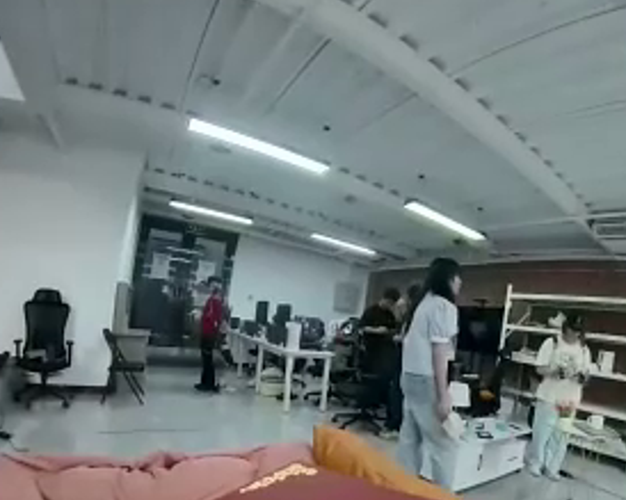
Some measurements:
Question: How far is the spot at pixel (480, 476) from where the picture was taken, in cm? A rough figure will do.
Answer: Approximately 194 cm

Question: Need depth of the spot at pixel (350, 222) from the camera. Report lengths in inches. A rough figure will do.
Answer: Approximately 239 in

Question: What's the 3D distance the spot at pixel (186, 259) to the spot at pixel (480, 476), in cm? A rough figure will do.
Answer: Approximately 536 cm

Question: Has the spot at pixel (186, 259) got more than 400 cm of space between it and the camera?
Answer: Yes

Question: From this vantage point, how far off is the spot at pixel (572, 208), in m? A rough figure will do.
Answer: Approximately 3.04 m

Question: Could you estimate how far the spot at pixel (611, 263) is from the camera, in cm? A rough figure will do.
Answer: Approximately 322 cm

